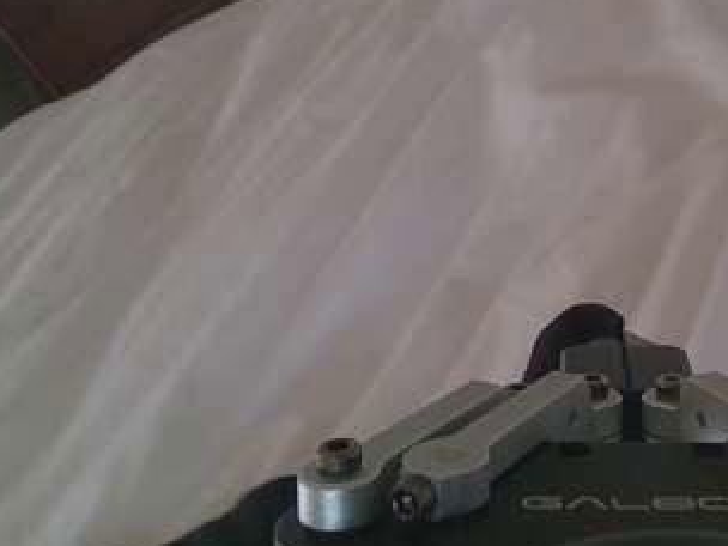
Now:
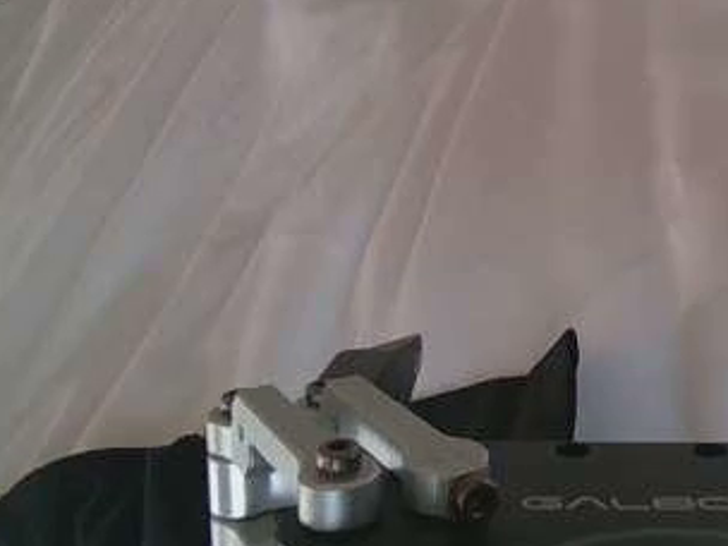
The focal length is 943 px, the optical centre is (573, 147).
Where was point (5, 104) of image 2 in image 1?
[211, 132]
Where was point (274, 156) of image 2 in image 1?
[504, 227]
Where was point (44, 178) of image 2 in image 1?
[258, 210]
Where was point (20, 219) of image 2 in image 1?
[234, 246]
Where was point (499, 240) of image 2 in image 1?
out of view
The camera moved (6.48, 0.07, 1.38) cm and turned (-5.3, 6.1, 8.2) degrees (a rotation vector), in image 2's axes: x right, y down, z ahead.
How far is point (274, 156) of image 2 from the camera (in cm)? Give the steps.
Same point in image 1: (504, 227)
Lens distortion: small
Corrected for the turn = (504, 227) rotated by (5.3, -6.1, -8.2) degrees = (409, 157)
Disparity in x = 409 − 274 = 135 px
Pixels from centre = 409 − 573 = -164 px
Depth = (focal length × move right − pixels from centre × move ahead) ÷ disparity = (943 × 6.48 − (-164) × 1.38) ÷ 135 = (6110.64 − (-226.32)) ÷ 135 = 6336.96 ÷ 135 = 46.9 cm
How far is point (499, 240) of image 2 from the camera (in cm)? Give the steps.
Same point in image 1: out of view, so can't triangulate
Estimated depth ≈ 29.7 cm
